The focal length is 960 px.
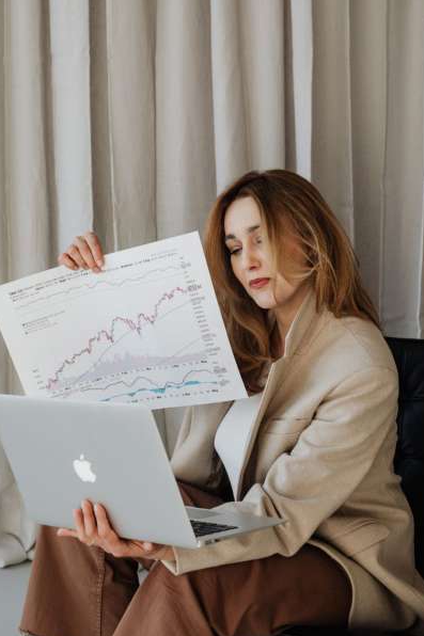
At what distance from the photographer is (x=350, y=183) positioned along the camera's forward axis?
219cm

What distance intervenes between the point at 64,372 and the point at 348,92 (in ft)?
3.13

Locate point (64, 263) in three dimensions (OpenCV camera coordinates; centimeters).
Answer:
(-27, -10, 174)

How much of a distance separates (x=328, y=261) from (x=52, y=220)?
100 centimetres

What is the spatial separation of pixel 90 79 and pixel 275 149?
0.53m

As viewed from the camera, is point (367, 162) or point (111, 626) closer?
point (111, 626)

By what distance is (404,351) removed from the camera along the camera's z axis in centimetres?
192

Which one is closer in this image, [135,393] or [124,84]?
[135,393]

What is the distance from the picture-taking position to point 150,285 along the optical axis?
1677 mm

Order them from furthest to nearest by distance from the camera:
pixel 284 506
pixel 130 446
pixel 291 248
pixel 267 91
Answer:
pixel 267 91 → pixel 291 248 → pixel 284 506 → pixel 130 446

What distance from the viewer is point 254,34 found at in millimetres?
2213

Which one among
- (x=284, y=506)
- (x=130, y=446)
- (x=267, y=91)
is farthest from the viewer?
(x=267, y=91)

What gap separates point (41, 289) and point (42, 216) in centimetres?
73

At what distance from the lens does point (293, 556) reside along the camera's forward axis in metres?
1.51

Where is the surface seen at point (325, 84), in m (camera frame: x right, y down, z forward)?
(0.26, -0.54, 2.21)

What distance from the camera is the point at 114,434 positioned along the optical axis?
4.17 feet

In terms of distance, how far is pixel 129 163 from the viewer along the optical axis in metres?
2.30

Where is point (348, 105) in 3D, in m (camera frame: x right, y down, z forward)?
(0.31, -0.49, 2.19)

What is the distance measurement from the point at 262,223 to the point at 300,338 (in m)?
0.23

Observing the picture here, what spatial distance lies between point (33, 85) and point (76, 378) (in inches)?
37.9

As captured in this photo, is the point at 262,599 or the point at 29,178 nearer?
the point at 262,599

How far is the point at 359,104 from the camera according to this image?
7.34ft

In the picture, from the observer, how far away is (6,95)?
2428 mm
